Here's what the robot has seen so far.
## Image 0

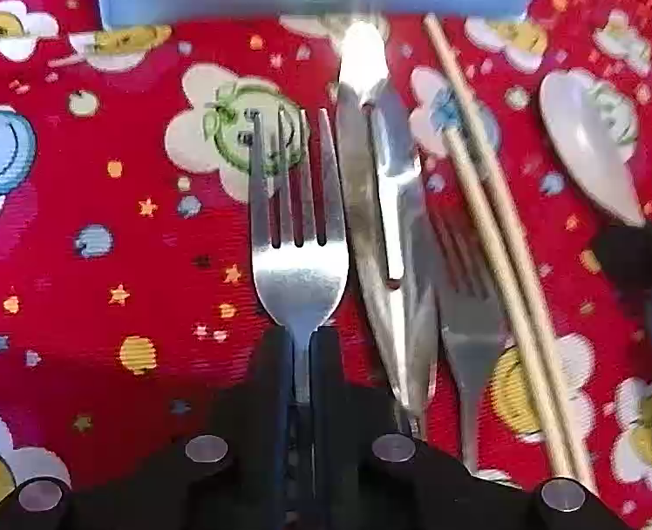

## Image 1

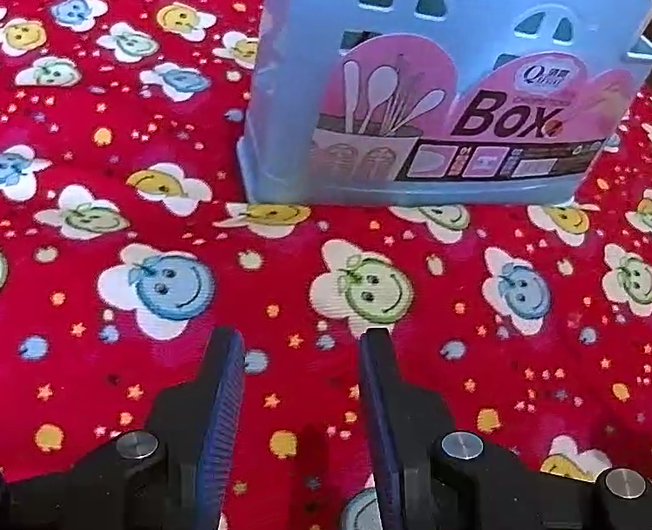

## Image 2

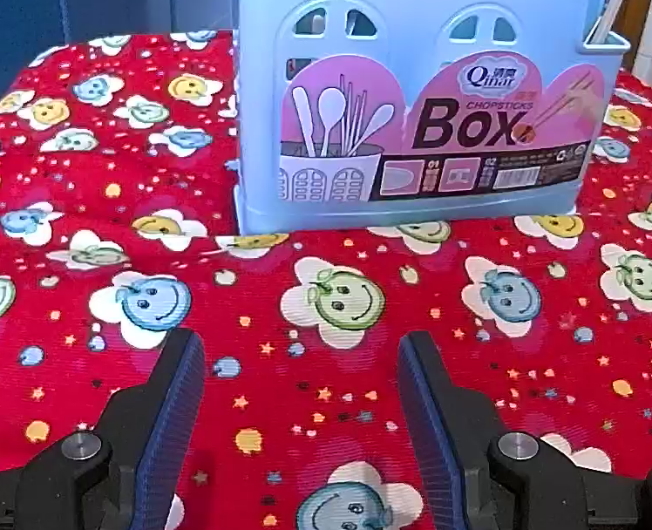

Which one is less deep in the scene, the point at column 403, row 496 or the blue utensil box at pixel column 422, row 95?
the point at column 403, row 496
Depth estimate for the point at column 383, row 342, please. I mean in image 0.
approx. 13.4 centimeters
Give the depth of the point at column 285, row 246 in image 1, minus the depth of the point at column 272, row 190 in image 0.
6.2 centimeters
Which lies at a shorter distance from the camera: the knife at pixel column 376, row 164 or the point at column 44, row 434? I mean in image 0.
the point at column 44, row 434
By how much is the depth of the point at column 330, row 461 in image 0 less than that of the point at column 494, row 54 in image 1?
10.0 centimeters
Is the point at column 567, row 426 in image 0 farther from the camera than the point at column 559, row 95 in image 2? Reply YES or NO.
NO
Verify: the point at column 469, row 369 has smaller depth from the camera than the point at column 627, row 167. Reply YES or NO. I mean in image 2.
YES
